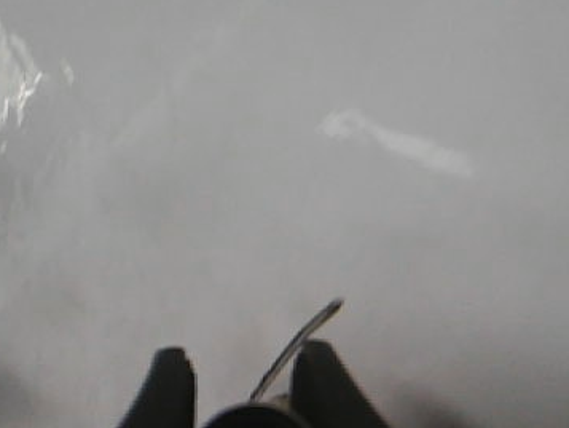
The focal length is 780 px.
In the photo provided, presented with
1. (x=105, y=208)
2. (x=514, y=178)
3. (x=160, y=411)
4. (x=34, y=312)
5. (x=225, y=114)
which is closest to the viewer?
(x=160, y=411)

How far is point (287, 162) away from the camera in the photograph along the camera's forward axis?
18.4 centimetres

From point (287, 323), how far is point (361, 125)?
5.2 cm

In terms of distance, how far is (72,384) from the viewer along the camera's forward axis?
9.59 inches

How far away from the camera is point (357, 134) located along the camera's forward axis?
171 mm

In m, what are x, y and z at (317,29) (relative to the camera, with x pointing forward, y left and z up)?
(0.176, -0.008, 0.042)

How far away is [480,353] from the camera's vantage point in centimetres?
15.7

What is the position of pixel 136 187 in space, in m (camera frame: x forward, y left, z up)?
(0.222, 0.043, 0.008)

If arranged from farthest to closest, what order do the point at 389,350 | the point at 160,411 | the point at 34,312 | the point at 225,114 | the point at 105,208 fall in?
the point at 34,312 → the point at 105,208 → the point at 225,114 → the point at 389,350 → the point at 160,411

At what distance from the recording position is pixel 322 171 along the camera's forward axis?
0.583ft

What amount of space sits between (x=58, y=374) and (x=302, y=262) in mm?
107

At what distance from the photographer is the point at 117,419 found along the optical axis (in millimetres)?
230

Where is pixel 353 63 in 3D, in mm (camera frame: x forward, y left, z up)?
(170, -15, 33)

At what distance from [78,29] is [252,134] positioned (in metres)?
0.080

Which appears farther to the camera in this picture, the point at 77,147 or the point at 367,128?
the point at 77,147

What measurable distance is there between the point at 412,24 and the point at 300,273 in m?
0.062

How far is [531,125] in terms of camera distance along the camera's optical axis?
14.7 cm

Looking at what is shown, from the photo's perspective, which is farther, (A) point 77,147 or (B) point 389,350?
(A) point 77,147

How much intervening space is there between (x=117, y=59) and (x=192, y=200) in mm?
51

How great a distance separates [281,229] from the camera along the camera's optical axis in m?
0.188

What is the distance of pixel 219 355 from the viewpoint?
0.204 metres

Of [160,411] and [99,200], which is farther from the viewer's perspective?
[99,200]

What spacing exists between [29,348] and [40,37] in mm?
103
